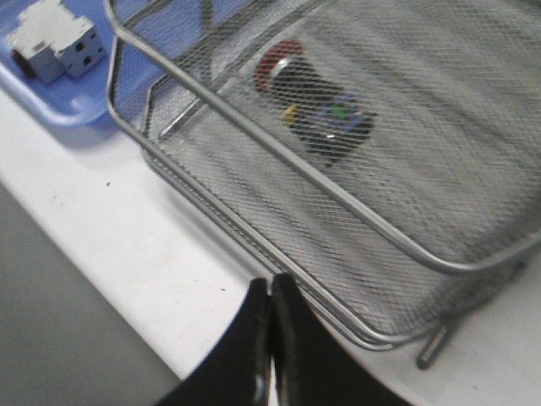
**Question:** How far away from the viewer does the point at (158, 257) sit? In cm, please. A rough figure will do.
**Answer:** 34 centimeters.

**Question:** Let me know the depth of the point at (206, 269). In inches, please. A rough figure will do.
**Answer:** 13 inches.

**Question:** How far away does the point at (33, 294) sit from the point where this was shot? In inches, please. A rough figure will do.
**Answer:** 43 inches.

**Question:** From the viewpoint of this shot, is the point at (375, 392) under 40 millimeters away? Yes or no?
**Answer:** No.

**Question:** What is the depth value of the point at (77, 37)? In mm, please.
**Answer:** 392 millimeters.

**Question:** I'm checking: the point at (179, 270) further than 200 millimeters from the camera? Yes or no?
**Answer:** Yes.

